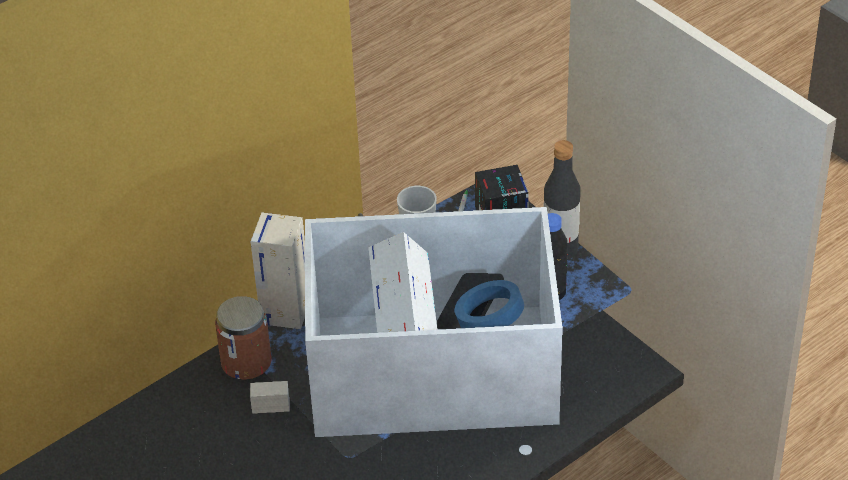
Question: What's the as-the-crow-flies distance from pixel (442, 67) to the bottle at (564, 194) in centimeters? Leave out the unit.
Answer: 156

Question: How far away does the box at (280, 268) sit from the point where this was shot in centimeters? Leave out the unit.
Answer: 312

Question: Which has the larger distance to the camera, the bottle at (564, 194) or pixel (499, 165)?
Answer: pixel (499, 165)

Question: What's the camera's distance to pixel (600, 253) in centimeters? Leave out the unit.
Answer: 366

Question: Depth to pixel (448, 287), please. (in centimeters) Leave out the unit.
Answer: 318

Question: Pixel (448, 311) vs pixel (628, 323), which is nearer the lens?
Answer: pixel (448, 311)

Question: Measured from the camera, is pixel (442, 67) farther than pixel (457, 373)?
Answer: Yes.

